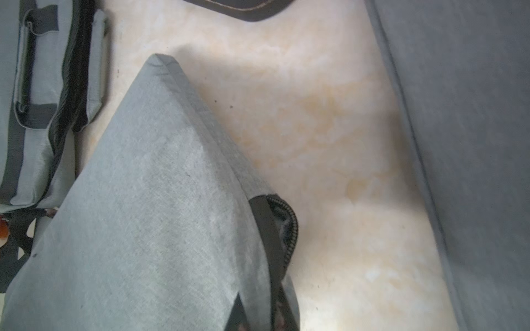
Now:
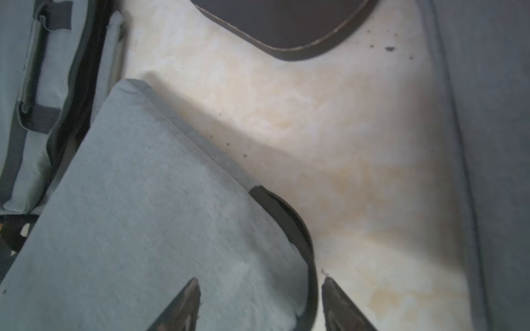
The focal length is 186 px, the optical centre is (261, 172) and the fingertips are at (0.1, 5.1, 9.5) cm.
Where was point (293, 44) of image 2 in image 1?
[258, 3]
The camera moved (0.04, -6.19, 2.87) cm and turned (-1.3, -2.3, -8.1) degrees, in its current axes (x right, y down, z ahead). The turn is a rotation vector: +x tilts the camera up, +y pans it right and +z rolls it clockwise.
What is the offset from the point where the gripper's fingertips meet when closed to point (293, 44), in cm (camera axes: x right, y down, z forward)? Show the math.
Same point in image 1: (258, 3)
Lens distortion: small, but non-square pixels can throw off triangulation
Estimated depth ≈ 15.3 cm
Right of the camera ≈ 2.6 cm
Down from the camera ≈ -9.9 cm
From the fingertips = (right, down, depth) - fingertips = (2.6, -9.9, 15.3) - (0.1, 5.1, 9.5) = (2.5, -15.0, 5.8) cm
Between the fingers? no
